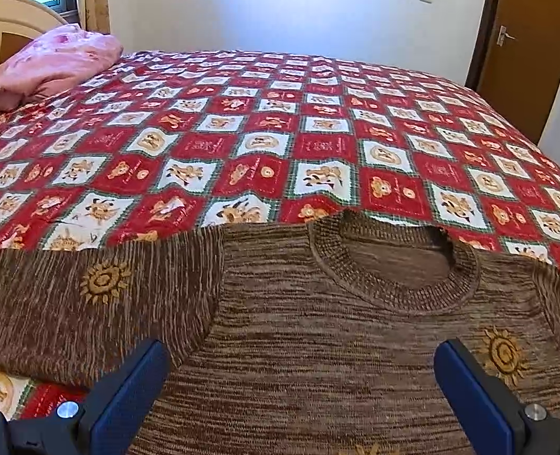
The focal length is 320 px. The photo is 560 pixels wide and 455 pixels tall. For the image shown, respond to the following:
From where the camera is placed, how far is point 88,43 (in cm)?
97.2

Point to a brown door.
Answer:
(533, 18)

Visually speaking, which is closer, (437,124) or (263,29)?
(437,124)

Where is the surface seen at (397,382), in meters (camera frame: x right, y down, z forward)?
(0.084, 0.111, 0.204)

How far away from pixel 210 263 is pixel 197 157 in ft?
0.760

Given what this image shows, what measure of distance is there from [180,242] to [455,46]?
2345 millimetres

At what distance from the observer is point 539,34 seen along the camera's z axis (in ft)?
4.781

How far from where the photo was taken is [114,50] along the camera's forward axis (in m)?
1.086

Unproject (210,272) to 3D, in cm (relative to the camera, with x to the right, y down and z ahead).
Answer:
(-6.1, 3.9, 27.8)

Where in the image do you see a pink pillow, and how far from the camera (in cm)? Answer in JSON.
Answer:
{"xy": [55, 60], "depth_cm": 81.8}

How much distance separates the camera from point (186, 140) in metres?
0.512

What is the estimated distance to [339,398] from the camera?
195mm

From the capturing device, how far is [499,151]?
57.4 cm

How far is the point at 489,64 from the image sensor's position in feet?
5.632

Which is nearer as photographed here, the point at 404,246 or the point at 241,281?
the point at 241,281

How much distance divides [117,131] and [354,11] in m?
1.872

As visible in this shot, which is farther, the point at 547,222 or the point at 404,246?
the point at 547,222

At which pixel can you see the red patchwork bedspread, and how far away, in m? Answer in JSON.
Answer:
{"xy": [244, 138], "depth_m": 0.510}

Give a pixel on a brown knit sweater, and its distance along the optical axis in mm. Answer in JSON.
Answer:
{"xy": [323, 359], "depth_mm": 218}

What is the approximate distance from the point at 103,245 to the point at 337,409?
280 mm

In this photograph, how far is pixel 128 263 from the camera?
0.933 feet
